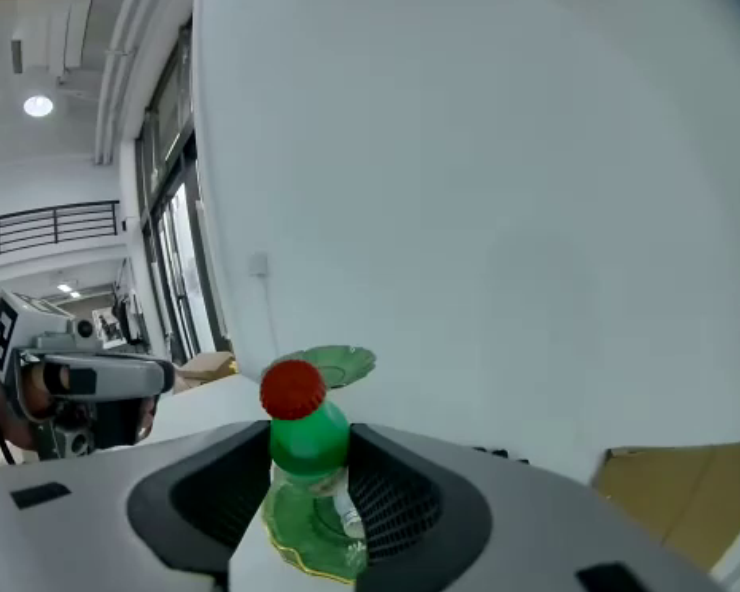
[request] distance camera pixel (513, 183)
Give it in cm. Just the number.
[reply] 43.9
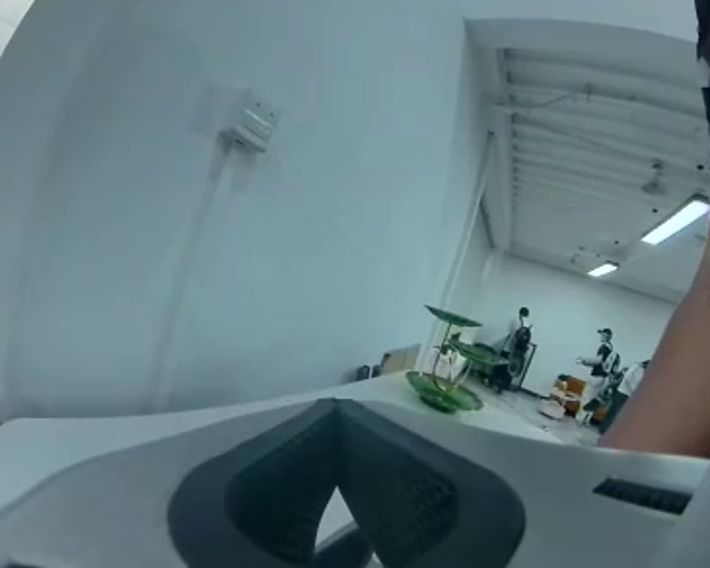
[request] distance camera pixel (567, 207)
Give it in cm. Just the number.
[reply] 326.4
